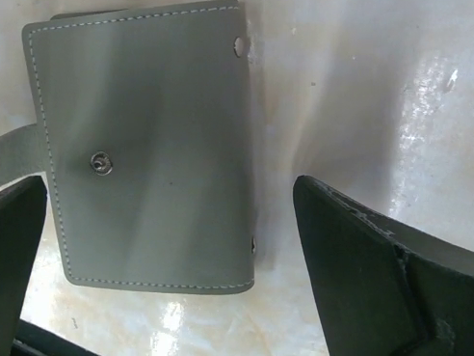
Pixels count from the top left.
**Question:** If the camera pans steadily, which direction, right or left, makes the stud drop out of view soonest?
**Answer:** Right

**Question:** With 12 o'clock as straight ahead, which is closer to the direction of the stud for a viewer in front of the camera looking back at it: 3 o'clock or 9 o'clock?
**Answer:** 3 o'clock

